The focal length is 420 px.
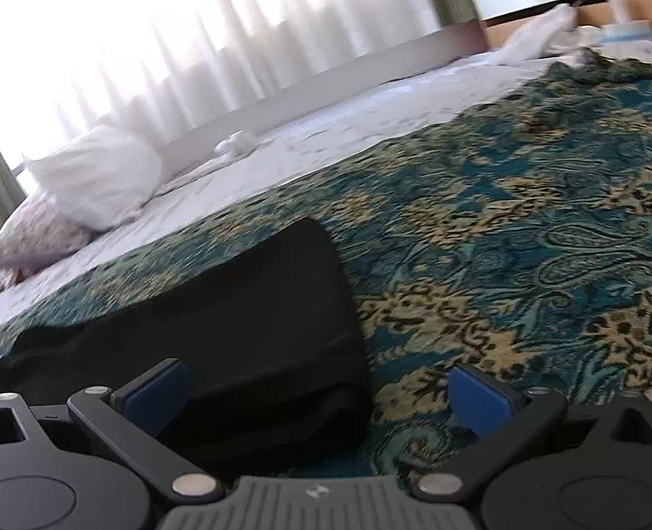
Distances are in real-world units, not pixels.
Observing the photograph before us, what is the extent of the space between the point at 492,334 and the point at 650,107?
336 millimetres

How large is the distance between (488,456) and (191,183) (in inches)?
51.92

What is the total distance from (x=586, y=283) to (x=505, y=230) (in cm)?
8.5

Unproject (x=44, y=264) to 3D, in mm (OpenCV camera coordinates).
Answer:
(-874, -1, 1111)

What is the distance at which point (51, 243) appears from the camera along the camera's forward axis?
1080 millimetres

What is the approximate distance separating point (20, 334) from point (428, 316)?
1.499 ft

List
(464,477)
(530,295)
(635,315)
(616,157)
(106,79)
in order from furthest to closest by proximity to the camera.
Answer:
(106,79)
(616,157)
(530,295)
(635,315)
(464,477)

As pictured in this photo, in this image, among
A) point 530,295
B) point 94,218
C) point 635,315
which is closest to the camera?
point 635,315

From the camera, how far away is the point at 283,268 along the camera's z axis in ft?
0.93

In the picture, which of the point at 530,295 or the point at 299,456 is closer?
the point at 299,456

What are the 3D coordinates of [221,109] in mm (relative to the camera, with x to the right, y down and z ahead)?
(-427, -640, 1621)

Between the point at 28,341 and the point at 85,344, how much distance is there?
0.16 meters

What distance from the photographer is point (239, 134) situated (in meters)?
1.31

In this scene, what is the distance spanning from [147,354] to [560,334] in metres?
0.24

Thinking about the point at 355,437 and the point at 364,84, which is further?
the point at 364,84

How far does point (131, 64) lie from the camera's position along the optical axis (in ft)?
4.97

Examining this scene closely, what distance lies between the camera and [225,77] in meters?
1.57

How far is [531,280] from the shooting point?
201 mm

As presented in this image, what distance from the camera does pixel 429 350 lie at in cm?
19.2

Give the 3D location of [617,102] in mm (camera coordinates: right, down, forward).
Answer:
(314, -173, 350)

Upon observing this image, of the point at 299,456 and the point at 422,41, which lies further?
the point at 422,41

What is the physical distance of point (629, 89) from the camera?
36.1 cm

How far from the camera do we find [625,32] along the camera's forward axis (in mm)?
617
